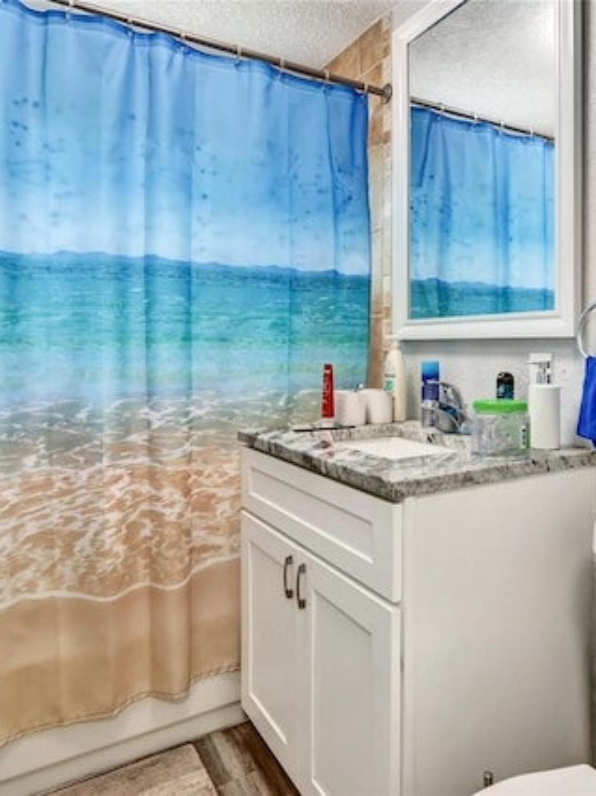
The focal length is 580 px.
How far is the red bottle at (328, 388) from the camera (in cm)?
170.1
